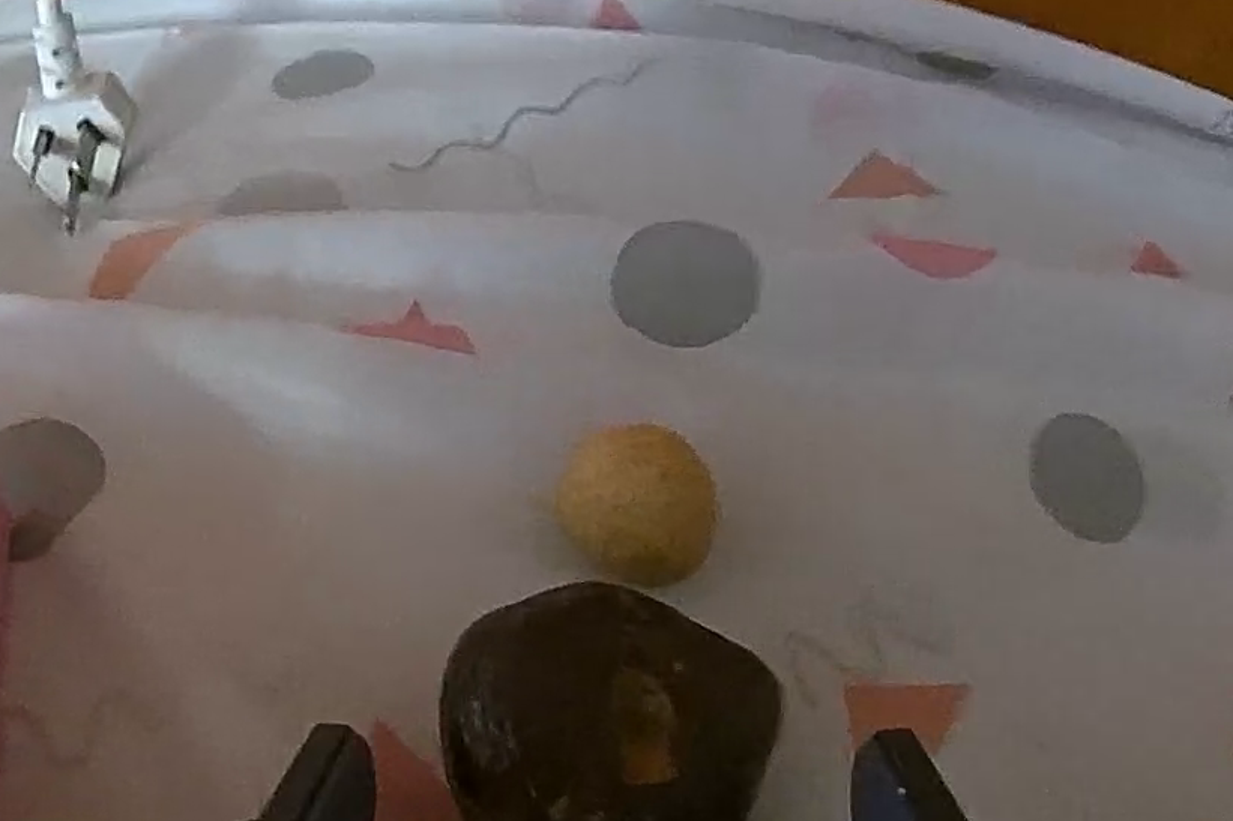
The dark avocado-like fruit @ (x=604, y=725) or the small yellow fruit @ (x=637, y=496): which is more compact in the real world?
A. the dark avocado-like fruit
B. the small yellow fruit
B. the small yellow fruit
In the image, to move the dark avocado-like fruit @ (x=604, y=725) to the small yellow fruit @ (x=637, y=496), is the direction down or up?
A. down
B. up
B. up
